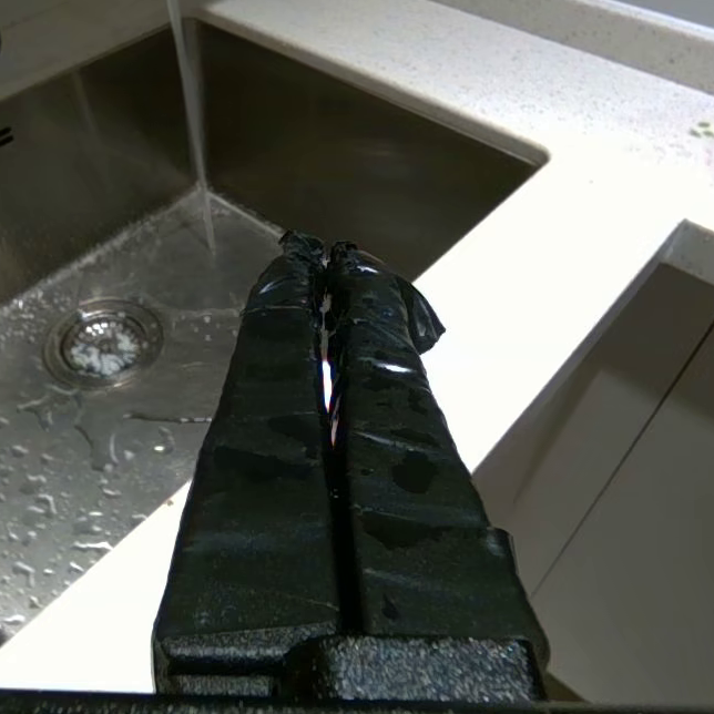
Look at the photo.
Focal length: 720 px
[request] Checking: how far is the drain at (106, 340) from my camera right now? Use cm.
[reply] about 70.1 centimeters
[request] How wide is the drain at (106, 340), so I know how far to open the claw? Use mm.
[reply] about 113 millimeters
